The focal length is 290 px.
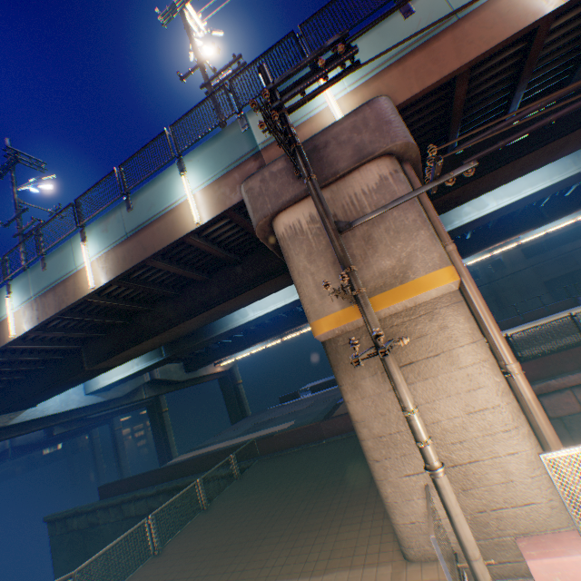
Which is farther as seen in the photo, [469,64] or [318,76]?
[469,64]

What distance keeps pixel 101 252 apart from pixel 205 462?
14.1m

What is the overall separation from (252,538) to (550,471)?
810cm

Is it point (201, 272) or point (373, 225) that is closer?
point (373, 225)

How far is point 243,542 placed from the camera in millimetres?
8375

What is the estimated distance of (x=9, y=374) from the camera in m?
16.7

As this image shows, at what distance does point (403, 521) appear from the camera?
5633 millimetres

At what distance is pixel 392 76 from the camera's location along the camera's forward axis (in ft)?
24.0

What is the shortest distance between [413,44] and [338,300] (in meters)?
6.65

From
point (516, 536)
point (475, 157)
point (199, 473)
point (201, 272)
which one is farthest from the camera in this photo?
point (199, 473)

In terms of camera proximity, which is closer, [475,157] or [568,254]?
[475,157]

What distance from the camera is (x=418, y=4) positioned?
23.7 ft

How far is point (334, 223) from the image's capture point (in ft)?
16.2

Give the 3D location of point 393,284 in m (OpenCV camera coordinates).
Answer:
(2.16, -0.12, 6.08)

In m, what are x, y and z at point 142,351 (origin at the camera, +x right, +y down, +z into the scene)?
(-8.12, 3.38, 16.00)

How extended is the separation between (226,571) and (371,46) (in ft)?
45.8

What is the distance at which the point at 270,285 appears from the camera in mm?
12578

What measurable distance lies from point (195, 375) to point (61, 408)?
14.5 metres

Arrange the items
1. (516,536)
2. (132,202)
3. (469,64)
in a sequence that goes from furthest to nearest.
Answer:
(132,202), (469,64), (516,536)

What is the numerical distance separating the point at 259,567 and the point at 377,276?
7.49 m

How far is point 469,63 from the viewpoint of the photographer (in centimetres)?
672

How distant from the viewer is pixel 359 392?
6168mm

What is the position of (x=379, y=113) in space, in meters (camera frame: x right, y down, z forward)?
(2.00, -3.96, 6.51)
